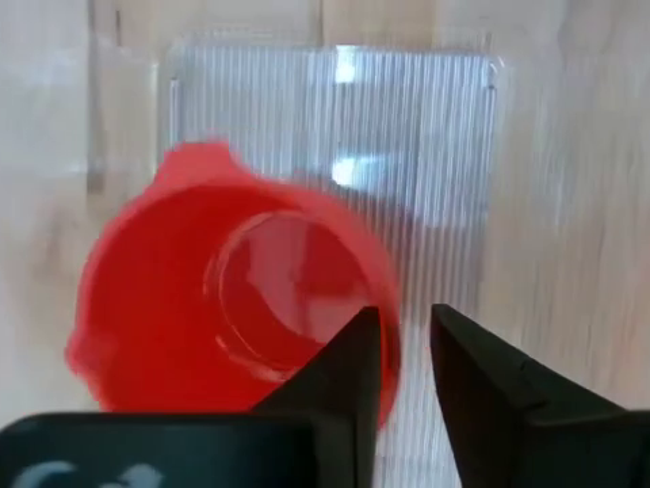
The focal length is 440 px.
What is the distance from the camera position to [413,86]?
15.1 centimetres

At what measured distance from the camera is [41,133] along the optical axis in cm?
18.5

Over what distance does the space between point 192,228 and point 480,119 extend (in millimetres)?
101

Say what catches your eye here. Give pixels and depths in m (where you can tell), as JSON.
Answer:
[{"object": "clear basket", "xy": [400, 149]}, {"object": "red cup", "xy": [230, 319], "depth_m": 0.154}]

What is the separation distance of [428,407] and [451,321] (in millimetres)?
85

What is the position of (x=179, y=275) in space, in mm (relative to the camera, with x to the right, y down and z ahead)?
(-44, 10, 137)

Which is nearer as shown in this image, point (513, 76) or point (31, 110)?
point (513, 76)

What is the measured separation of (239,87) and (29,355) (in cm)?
14.5

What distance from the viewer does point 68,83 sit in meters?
0.181

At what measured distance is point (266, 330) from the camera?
0.154 metres

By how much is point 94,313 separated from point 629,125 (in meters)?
0.169

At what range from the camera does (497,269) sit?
15.1 cm

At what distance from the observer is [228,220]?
139 mm

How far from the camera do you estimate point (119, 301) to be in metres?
0.118

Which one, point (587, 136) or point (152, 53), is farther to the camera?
point (152, 53)

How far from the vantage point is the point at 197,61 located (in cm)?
16.8

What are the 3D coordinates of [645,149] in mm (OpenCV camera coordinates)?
(107, -32, 137)
